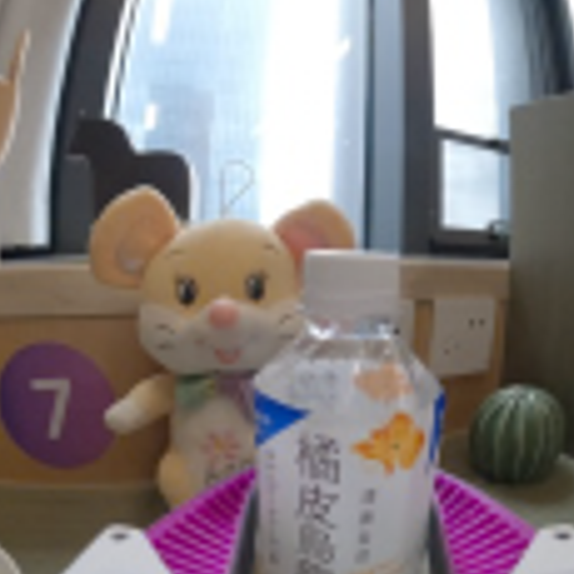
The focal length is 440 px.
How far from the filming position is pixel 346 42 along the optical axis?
1.061 metres

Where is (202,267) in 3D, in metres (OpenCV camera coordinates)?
(-0.056, -0.013, 0.283)

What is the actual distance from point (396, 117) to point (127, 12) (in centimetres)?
69.2

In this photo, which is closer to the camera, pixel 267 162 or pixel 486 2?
pixel 267 162

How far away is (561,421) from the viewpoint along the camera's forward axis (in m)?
0.336

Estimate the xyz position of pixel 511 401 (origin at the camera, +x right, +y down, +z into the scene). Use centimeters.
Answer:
(20.5, 10.6, 35.5)

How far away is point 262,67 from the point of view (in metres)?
0.983

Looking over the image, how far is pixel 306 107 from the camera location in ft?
3.420

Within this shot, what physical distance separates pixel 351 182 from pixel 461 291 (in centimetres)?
72.5

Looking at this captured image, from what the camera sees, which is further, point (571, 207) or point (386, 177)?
point (386, 177)

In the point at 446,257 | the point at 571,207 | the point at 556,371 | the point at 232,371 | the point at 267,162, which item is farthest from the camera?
the point at 446,257

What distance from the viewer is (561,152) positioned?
1.239ft

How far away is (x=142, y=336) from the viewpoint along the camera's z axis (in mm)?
295

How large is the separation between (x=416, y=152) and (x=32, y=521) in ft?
3.384

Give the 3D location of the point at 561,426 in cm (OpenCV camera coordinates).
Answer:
(25.4, 13.1, 33.4)

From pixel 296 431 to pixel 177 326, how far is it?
17.7 cm

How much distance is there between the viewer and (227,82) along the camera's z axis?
0.955 meters

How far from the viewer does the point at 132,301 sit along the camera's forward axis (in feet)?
1.137

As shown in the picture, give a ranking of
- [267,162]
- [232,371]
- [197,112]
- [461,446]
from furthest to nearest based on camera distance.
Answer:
[267,162] > [197,112] > [461,446] > [232,371]

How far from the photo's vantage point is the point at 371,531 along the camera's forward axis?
0.110m

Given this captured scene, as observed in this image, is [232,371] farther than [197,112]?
No

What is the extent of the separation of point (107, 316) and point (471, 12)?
139.9 centimetres

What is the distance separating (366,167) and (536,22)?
0.978 meters
